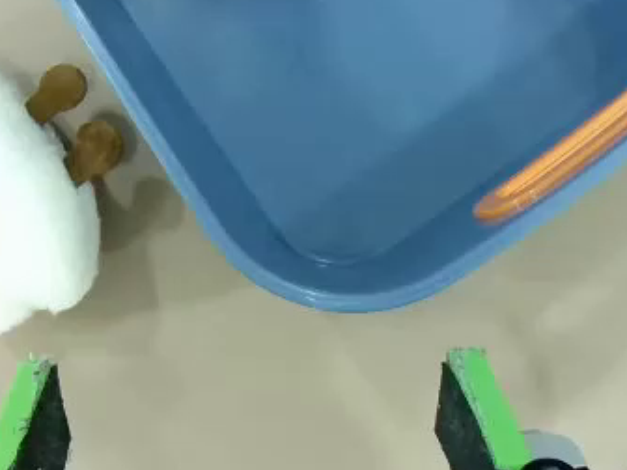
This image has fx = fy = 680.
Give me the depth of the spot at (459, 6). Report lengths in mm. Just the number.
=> 240
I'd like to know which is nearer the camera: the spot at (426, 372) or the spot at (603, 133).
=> spot at (603, 133)
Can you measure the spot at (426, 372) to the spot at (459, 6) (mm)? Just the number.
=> 135
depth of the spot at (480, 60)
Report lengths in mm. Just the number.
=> 239
